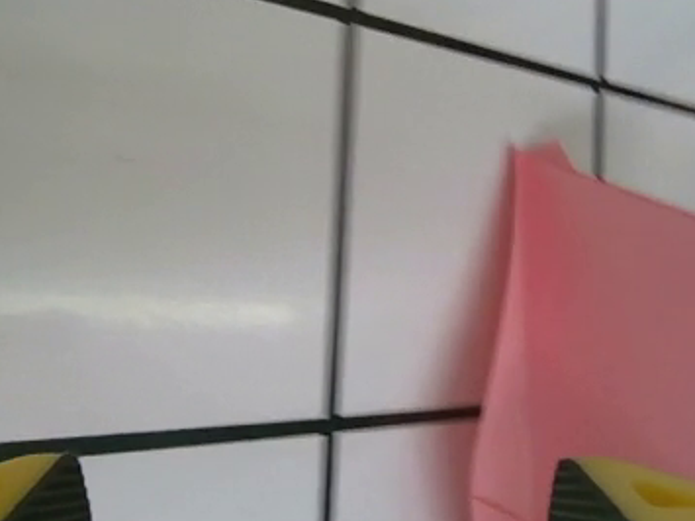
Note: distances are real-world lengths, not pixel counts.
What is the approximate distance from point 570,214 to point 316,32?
0.311 ft

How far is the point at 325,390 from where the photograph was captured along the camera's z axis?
18.8 centimetres

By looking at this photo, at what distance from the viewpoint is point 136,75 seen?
157 millimetres

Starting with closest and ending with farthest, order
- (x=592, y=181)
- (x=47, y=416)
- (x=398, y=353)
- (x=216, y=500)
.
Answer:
1. (x=47, y=416)
2. (x=216, y=500)
3. (x=398, y=353)
4. (x=592, y=181)

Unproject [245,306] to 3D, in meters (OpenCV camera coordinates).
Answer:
(-0.023, 0.010, 0.174)

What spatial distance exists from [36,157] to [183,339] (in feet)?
0.159

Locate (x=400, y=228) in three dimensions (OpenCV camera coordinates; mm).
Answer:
(13, -8, 200)

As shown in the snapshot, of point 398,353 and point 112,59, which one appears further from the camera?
point 398,353

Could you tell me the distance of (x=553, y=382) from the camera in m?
0.230

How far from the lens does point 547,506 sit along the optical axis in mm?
229

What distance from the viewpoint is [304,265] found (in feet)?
0.600

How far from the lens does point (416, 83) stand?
20.2 centimetres

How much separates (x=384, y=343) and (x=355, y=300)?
0.57 inches

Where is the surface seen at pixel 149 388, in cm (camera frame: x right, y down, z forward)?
(-4.1, 2.6, 16.1)

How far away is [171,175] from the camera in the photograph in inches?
6.38

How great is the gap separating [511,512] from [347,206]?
0.102 meters

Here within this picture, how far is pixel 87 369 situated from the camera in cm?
15.2

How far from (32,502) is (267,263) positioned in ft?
0.334

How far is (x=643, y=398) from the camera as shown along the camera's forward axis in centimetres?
23.0

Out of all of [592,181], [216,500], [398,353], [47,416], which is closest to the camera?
[47,416]

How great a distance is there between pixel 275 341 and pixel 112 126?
6.0 cm

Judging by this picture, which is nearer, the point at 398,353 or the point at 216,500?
the point at 216,500

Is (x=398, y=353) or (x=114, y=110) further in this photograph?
(x=398, y=353)
